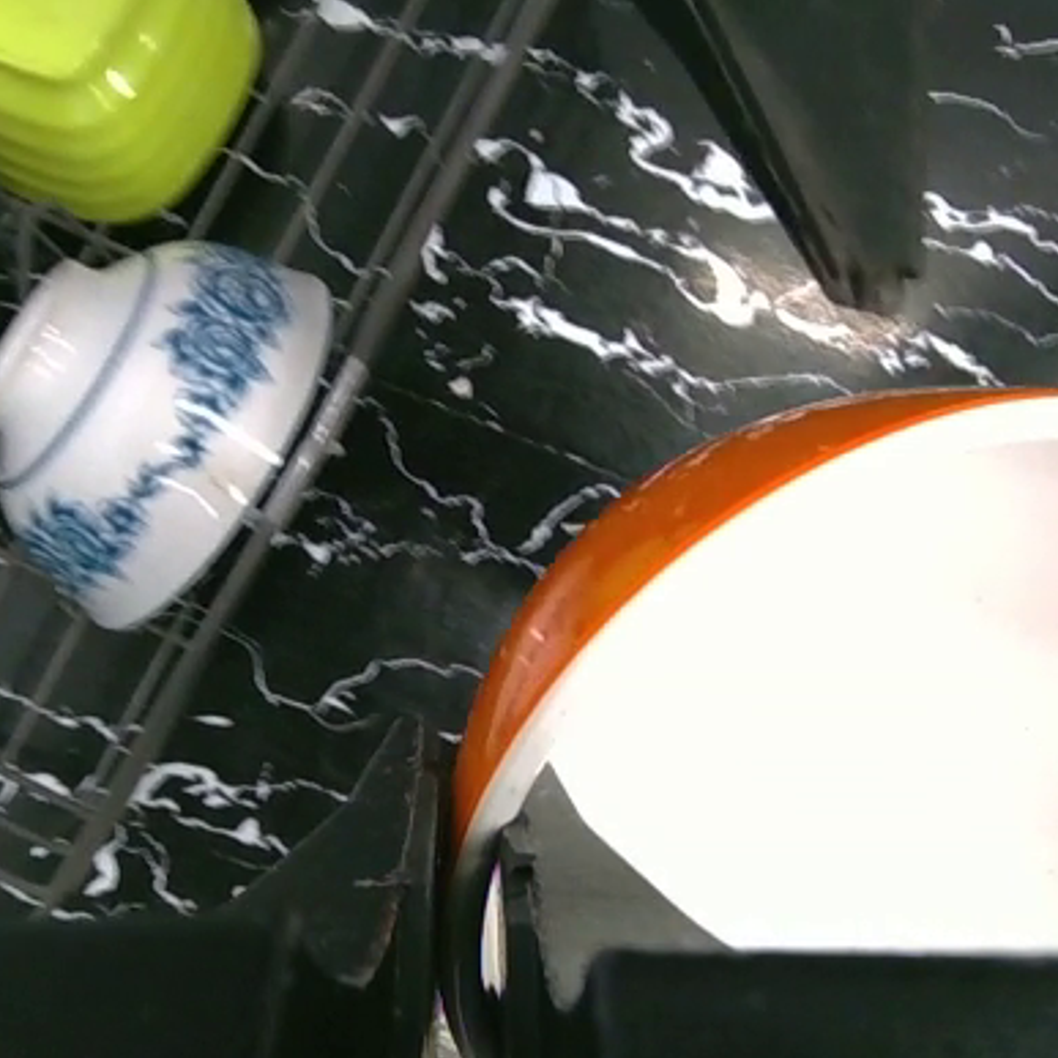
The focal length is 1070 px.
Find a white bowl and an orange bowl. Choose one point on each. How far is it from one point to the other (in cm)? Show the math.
White bowl: pixel (146, 389), depth ≈ 25.7 cm
Orange bowl: pixel (1040, 531), depth ≈ 14.3 cm
Offset across the image ≈ 16.4 cm
Depth offset = 25.7 − 14.3 = 11.4 cm
Total distance = √(offset across the image² + depth offset²) = √(16.4² + 11.4²) = 20.0 cm
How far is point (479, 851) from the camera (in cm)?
10.6
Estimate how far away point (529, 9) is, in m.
0.390
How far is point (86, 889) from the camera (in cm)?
35.4
